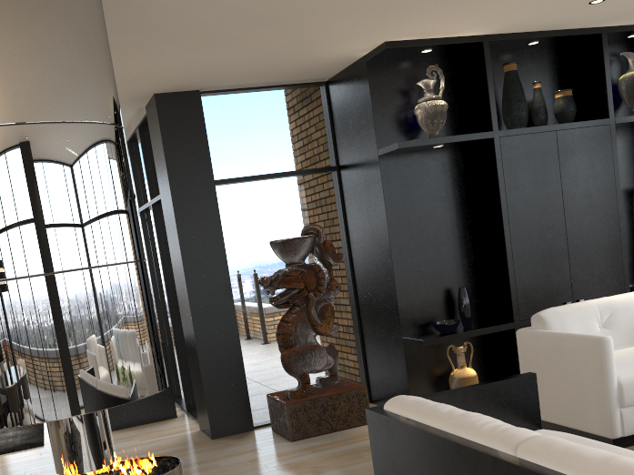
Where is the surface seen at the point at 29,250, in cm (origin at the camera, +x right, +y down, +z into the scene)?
(-115, 5, 322)

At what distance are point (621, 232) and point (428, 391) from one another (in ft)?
6.47

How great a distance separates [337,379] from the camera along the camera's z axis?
6.40 metres

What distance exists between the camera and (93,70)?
3495mm

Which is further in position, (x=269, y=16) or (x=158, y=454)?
(x=158, y=454)

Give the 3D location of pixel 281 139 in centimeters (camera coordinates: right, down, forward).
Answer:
(-29, -79, 678)

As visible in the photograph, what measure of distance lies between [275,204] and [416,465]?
4.08 meters

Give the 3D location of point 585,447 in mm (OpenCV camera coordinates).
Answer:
(737, 571, 2151)

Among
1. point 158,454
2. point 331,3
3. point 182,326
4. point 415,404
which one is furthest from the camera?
point 182,326

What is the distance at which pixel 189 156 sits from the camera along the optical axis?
640cm

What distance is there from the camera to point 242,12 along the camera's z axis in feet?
15.1

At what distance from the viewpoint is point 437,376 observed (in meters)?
6.20

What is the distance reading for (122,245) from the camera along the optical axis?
3.48 meters

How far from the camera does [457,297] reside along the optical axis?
618 centimetres

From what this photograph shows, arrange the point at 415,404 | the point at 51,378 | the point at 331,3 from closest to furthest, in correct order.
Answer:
the point at 415,404 < the point at 51,378 < the point at 331,3

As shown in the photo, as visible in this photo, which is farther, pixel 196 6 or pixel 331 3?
pixel 331 3

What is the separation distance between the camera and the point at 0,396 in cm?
317

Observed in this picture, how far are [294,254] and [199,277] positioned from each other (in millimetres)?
820

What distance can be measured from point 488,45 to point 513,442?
425 centimetres

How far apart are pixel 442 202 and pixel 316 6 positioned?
2.11m

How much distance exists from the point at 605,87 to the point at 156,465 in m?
4.62

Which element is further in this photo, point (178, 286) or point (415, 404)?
point (178, 286)

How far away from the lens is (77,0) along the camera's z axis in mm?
3480
